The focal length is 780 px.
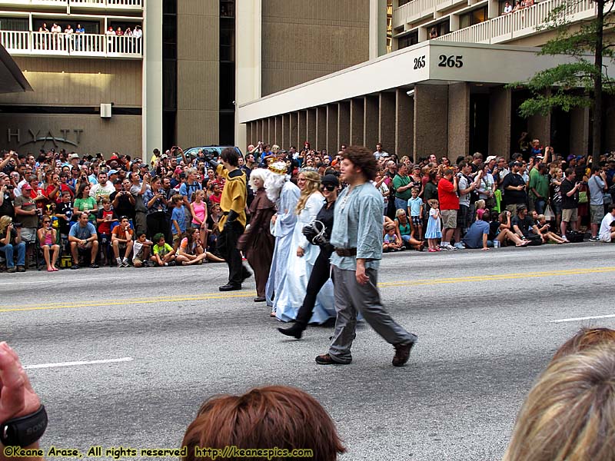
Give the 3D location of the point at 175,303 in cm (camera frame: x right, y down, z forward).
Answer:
(-178, 99, 1055)

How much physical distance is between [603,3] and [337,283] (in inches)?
717

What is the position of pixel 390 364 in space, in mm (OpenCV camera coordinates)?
(764, 1229, 7156)

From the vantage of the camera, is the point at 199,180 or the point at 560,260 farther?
the point at 199,180

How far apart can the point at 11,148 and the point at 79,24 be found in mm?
7999

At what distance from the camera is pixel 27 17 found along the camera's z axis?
138 feet

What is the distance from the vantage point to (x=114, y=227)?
53.0ft

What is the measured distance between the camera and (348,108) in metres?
32.1

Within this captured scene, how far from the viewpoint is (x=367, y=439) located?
16.9ft

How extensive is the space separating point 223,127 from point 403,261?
100 feet

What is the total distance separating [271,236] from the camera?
10430mm

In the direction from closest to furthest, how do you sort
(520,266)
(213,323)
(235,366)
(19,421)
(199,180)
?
(19,421)
(235,366)
(213,323)
(520,266)
(199,180)

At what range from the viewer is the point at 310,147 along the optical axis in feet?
111

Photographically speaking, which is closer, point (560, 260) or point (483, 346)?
point (483, 346)

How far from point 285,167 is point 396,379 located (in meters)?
4.31

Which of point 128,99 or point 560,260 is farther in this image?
point 128,99

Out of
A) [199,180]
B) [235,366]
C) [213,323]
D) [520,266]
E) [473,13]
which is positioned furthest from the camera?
[473,13]

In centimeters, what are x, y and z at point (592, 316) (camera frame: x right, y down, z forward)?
(339, 102, 931)

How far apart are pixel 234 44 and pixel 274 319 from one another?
3650 centimetres

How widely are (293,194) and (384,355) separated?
3064 mm

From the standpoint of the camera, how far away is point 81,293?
11805 mm

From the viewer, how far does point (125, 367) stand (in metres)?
7.06

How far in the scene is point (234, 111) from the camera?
4444 centimetres
